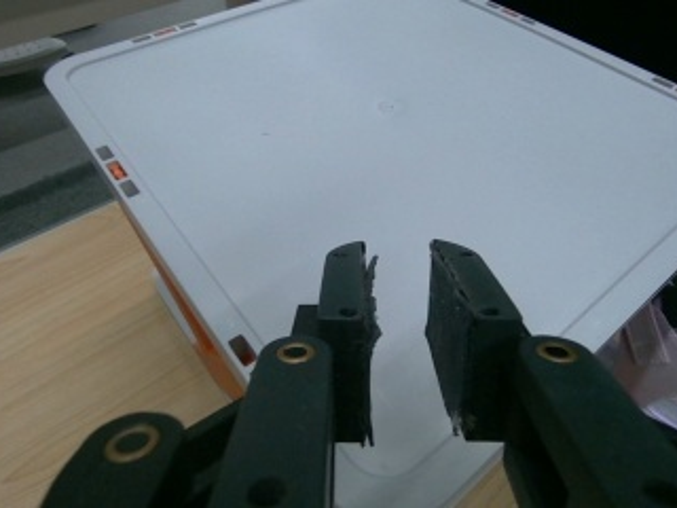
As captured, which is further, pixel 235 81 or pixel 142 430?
pixel 235 81

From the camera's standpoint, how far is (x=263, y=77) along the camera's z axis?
0.225 m

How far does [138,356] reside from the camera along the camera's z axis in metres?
0.317

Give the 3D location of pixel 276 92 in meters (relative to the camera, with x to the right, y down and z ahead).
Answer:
(-0.029, -0.076, 0.217)

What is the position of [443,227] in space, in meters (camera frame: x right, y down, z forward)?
(0.037, -0.009, 0.162)

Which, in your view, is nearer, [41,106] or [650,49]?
[650,49]

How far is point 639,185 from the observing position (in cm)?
17.6

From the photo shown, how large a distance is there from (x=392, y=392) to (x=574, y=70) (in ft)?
0.654

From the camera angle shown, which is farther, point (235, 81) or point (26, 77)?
point (26, 77)

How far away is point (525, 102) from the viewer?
0.696 ft

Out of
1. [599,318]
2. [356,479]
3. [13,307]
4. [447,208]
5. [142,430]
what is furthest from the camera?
[13,307]

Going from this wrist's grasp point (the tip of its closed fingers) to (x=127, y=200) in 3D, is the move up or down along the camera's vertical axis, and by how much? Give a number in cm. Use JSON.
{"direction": "up", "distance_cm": 2.7}

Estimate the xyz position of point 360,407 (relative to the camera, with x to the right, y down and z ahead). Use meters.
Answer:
(0.004, 0.026, 0.079)

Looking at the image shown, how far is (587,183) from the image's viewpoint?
0.177 metres

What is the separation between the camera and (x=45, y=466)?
271 mm

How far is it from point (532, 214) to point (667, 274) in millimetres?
47

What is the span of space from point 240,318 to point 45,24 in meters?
1.453

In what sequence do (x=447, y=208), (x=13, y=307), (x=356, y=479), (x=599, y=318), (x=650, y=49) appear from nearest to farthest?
(x=356, y=479) → (x=599, y=318) → (x=447, y=208) → (x=13, y=307) → (x=650, y=49)

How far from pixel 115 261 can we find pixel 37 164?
128.3 centimetres

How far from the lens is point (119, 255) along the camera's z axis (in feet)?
1.230

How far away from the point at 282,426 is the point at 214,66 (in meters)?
0.216

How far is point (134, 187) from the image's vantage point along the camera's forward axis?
0.562 ft

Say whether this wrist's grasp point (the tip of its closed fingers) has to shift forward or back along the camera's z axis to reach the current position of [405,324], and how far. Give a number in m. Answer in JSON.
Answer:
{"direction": "forward", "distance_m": 0.024}

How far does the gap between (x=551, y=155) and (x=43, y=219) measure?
1.387 metres

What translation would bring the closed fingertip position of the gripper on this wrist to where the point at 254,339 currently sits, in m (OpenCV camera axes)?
(-0.037, 0.017, 0.019)

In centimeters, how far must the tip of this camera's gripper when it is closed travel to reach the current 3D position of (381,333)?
2.6

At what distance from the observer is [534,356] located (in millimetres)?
68
